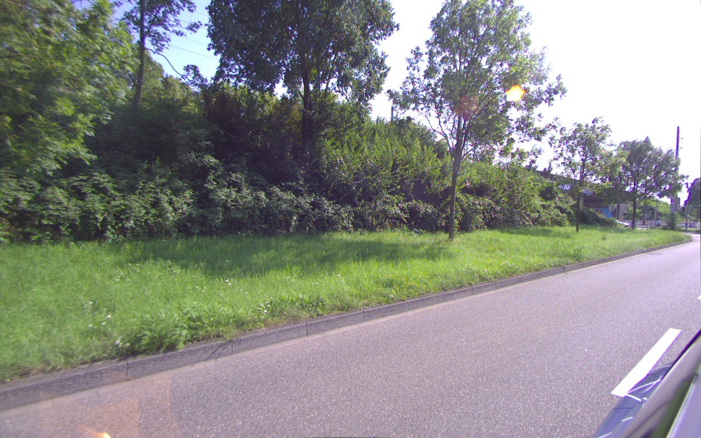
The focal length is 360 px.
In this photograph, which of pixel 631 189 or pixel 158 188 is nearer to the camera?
pixel 158 188

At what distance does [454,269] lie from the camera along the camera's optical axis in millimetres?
7827

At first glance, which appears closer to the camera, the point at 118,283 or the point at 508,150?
the point at 118,283

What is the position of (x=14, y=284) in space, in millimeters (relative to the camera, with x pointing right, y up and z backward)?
(-5073, -1031, -5540)

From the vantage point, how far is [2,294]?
4949mm

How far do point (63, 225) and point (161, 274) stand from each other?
5229 millimetres

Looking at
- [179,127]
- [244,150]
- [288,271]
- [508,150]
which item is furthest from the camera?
[244,150]

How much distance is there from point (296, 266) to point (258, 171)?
8.20m

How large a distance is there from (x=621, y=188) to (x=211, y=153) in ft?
115

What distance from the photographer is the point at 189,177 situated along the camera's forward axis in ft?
44.3

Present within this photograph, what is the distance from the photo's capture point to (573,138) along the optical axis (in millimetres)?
23291

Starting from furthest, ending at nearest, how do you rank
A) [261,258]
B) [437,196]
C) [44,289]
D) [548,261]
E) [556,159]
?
[556,159] > [437,196] > [548,261] > [261,258] > [44,289]

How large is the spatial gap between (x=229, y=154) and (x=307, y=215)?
440 cm

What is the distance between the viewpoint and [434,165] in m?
19.9

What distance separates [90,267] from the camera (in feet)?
20.7

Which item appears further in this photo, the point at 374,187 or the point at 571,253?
the point at 374,187

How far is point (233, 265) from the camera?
7629 millimetres

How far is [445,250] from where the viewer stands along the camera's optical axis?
11.7m

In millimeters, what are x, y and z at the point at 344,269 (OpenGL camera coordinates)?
(-22, -1159, -7949)

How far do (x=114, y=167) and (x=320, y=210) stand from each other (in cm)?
659

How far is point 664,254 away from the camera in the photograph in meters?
15.2

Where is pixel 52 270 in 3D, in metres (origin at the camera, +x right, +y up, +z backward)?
(-4.80, -0.88, -5.94)

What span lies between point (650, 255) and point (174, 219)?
18210mm
